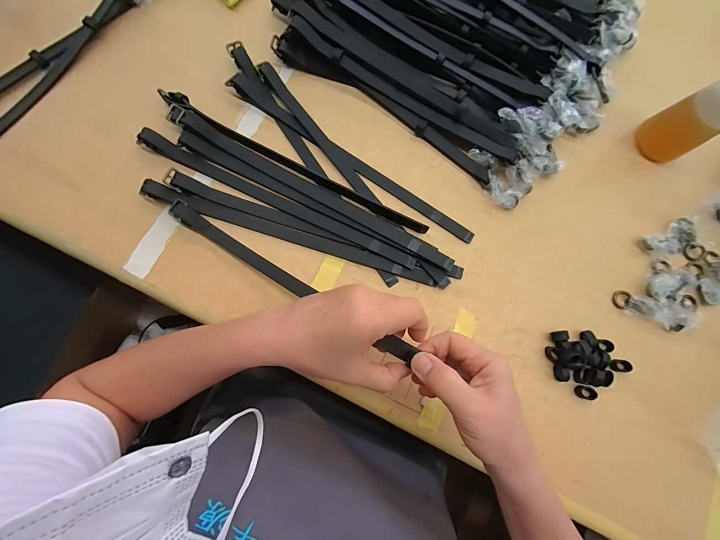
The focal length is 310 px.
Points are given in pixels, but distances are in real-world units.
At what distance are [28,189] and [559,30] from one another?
28.39 inches

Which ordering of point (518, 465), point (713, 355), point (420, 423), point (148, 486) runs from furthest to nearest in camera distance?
point (713, 355)
point (420, 423)
point (518, 465)
point (148, 486)

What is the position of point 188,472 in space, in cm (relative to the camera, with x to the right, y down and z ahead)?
(-8.0, 9.5, 14.3)

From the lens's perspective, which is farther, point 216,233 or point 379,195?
point 379,195

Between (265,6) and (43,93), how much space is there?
0.311 metres

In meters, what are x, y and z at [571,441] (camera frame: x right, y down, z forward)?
(0.243, 0.198, 0.352)

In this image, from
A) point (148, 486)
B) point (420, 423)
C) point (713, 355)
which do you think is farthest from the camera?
point (713, 355)

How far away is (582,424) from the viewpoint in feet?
1.162

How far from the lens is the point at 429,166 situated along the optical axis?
16.05 inches

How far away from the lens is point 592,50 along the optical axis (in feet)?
1.412

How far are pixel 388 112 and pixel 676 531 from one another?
0.607 meters

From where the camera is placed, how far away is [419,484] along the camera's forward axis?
0.300m

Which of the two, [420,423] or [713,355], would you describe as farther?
[713,355]

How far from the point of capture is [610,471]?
0.348 meters

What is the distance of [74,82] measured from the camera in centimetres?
39.8

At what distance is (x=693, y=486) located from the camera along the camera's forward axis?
35.4cm

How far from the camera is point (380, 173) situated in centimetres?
40.0

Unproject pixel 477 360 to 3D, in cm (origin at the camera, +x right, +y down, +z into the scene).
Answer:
(9.8, 7.6, 25.6)

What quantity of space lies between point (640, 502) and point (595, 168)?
41.4 centimetres

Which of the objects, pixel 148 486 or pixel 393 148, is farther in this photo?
pixel 393 148

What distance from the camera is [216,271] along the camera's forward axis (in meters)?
0.350

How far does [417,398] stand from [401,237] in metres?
0.186

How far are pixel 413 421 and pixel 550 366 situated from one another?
18.0 centimetres
